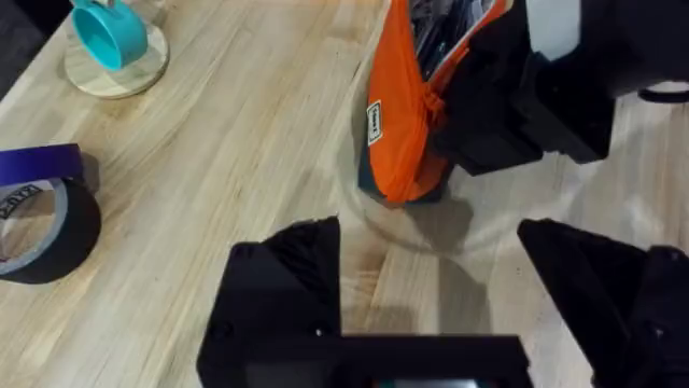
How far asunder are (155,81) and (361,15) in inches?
9.07

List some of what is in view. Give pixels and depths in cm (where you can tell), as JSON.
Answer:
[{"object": "round wood coaster", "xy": [115, 84], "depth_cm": 38.7}, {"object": "black tape roll", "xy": [43, 232]}]

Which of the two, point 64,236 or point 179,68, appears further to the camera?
point 179,68

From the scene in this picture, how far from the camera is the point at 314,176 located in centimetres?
37.0

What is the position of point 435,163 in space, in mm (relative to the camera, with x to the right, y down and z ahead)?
(76, -28, 316)

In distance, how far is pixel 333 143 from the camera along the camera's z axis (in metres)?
0.382

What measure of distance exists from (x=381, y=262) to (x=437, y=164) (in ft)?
0.320

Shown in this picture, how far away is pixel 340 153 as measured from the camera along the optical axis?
1.241 ft

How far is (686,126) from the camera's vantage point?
1.317 feet

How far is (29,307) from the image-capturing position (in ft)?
1.059

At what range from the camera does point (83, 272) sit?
0.334 m

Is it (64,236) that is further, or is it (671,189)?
(671,189)

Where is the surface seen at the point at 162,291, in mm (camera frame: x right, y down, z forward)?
(-151, 79, 330)

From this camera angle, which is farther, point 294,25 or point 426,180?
point 294,25

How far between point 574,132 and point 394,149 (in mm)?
140

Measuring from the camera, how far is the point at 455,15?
15.39 inches

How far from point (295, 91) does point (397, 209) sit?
16.0 centimetres

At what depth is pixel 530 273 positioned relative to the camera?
0.345 metres
